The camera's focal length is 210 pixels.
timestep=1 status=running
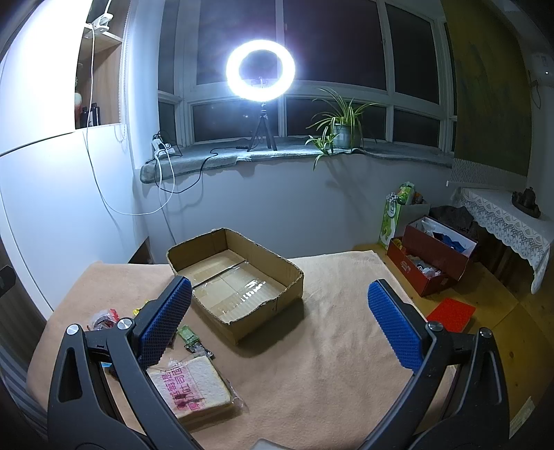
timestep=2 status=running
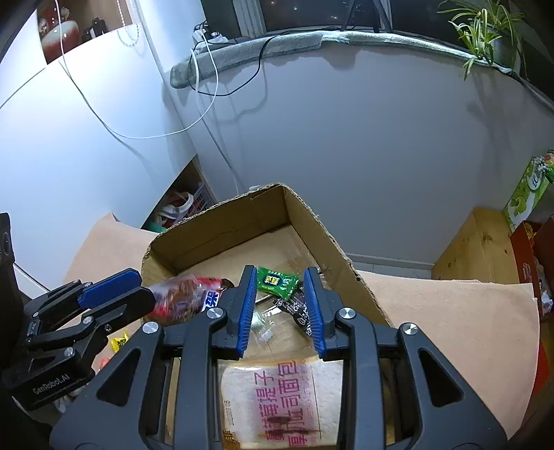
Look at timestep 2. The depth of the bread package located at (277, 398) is 10 cm.
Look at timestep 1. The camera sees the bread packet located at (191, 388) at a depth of 18 cm.
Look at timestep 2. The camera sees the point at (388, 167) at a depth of 50 cm.
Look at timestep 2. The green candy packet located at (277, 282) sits 20 cm from the camera.
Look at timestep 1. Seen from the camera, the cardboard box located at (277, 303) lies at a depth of 31 cm.
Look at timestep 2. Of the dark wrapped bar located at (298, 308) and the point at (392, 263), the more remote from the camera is the point at (392, 263).
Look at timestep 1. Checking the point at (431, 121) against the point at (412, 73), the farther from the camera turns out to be the point at (431, 121).
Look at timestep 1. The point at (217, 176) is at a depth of 79 cm.
